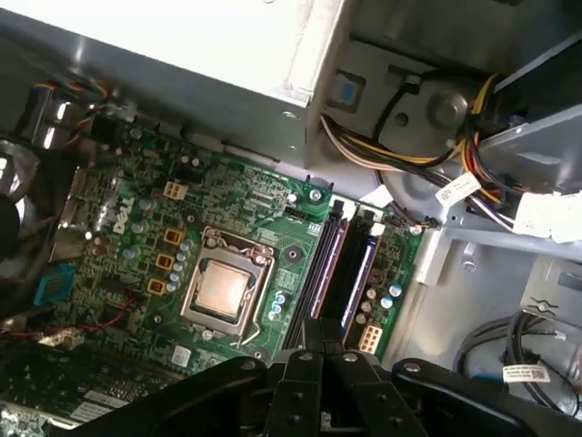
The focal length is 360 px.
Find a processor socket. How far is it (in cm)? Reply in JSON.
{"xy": [231, 275], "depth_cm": 24.5}
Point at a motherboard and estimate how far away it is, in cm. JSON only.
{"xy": [198, 254], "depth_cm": 24.8}
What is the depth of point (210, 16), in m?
0.104
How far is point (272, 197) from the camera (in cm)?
24.8
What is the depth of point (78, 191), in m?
0.252
